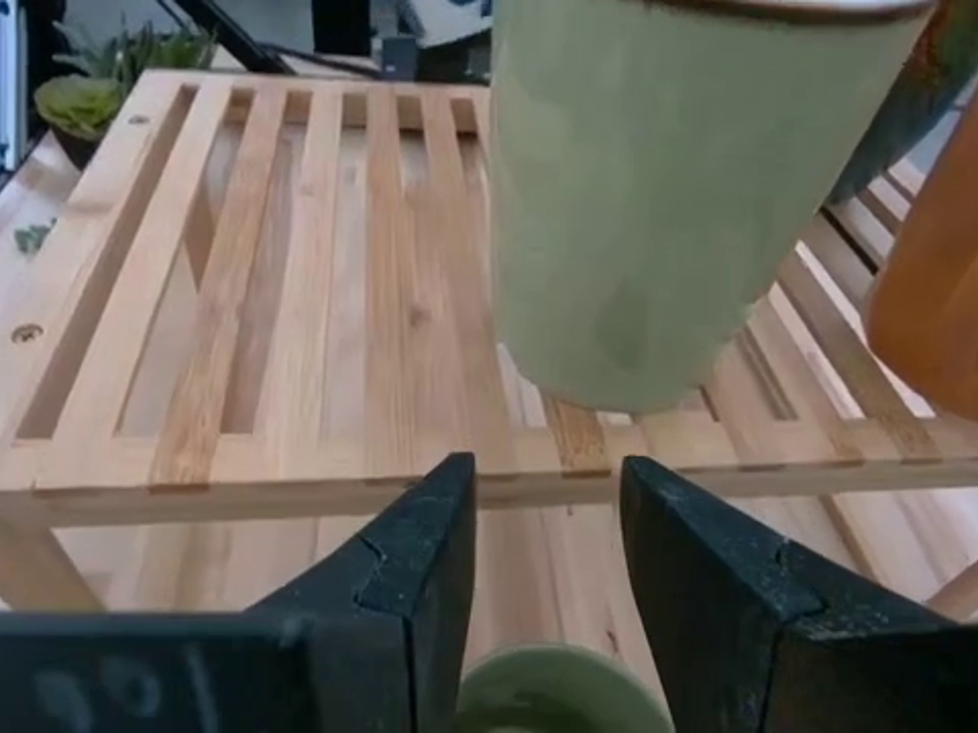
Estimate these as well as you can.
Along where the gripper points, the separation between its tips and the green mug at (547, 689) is 10cm.
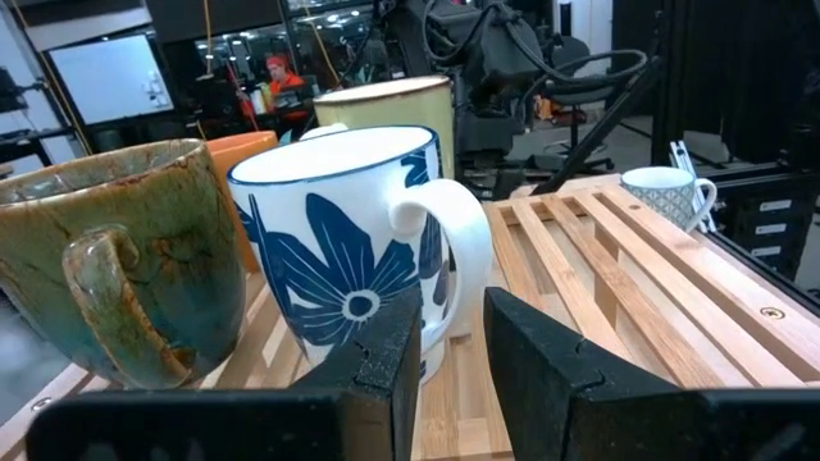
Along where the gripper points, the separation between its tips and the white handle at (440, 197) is 3cm.
